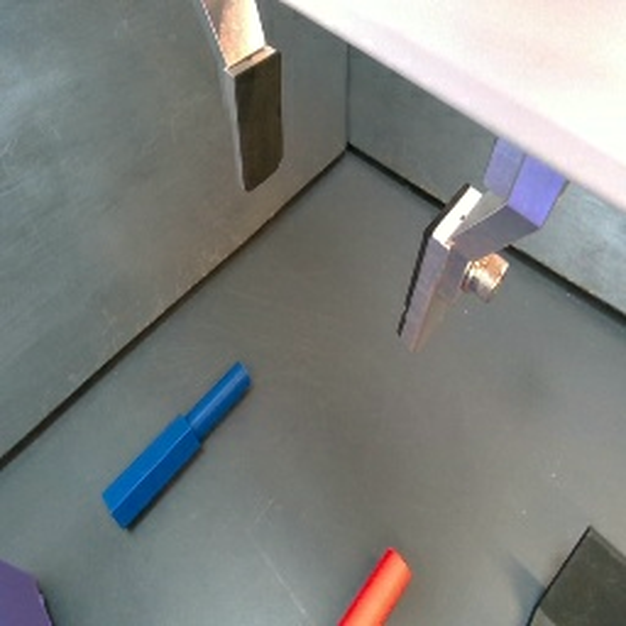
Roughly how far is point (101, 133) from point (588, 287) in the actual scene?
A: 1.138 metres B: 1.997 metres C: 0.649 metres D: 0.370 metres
D
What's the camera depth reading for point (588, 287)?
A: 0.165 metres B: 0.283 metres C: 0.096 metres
B
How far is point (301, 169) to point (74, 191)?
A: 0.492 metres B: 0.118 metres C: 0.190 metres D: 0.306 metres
C
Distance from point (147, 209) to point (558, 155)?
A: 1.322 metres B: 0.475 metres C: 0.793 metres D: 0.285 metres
D
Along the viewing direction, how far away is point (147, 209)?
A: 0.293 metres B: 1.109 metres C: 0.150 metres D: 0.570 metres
A
